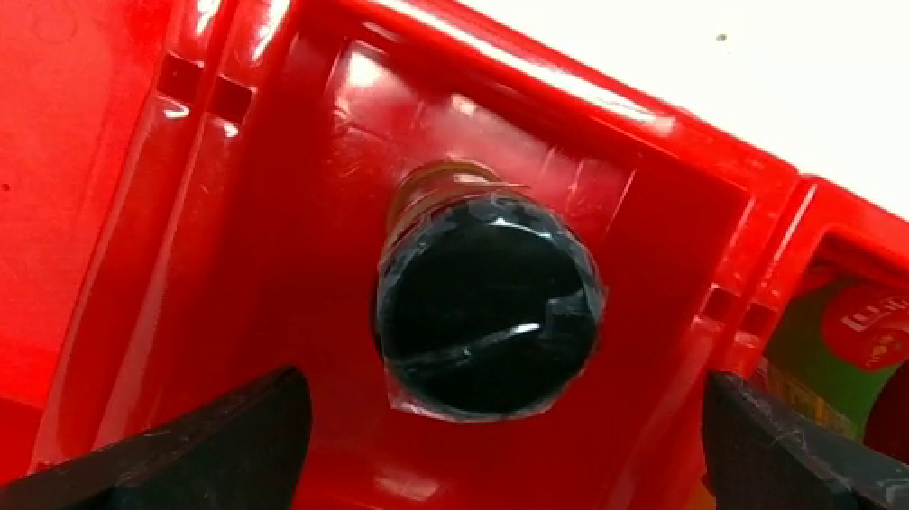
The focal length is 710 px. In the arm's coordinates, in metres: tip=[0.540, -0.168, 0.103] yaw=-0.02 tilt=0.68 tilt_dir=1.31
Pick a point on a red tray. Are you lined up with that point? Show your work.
Red tray: at (199, 119)
Going straight down, the gripper lands at: (502, 385)
Gap right in the picture: about -0.056 m
Gap up in the picture: about 0.055 m
Picture right, in the arm's axes = (cos(yaw), sin(yaw)) = (cos(-0.02), sin(-0.02)) = (1.000, -0.020)
Picture up, in the arm's axes = (-sin(yaw), cos(yaw)) = (0.020, 1.000)
Move = gap right * picture right + gap up * picture up = -0.056 * (1.000, -0.020) + 0.055 * (0.020, 1.000) = (-0.055, 0.056) m
Goal = tip + move = (0.540, -0.168) + (-0.055, 0.056) = (0.485, -0.112) m
Distance to move = sqrt((-0.055)^2 + 0.056^2) = 0.078 m
Lined up (within 0.02 m)? 0.078 >= 0.02, so no
